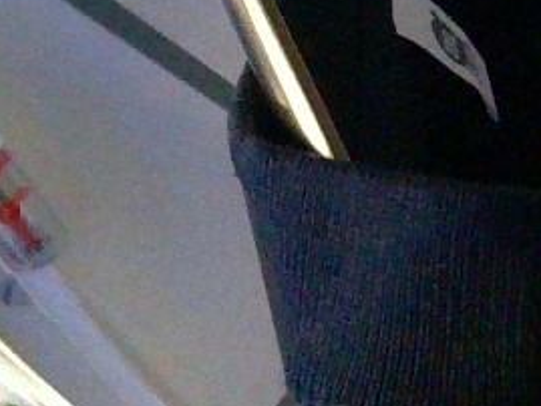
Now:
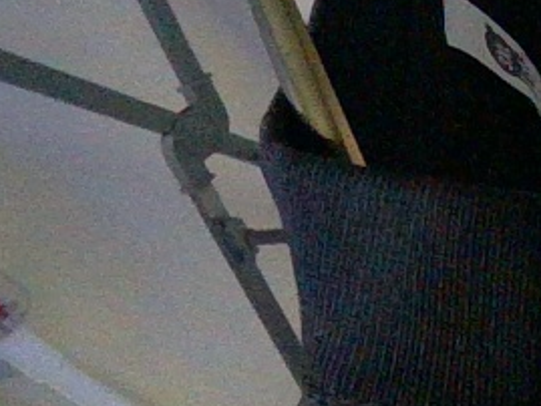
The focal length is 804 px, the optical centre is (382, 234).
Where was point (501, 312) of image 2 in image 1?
on the gripper
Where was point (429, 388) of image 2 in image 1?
on the gripper
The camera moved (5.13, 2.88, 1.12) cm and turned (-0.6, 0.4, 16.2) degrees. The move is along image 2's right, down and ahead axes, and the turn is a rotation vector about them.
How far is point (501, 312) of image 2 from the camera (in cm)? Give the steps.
Same point in image 1: it moves with the camera, so can't triangulate
Estimated depth ≈ 6.2 cm
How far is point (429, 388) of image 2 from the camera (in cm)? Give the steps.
Same point in image 1: it moves with the camera, so can't triangulate
Estimated depth ≈ 6.2 cm
